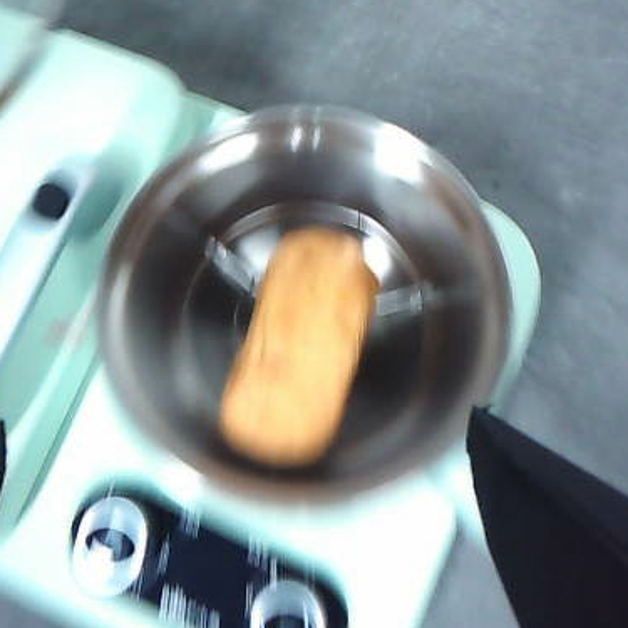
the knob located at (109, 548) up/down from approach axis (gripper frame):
17.1 cm down
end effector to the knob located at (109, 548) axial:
16.3 cm
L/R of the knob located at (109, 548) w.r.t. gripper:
Left
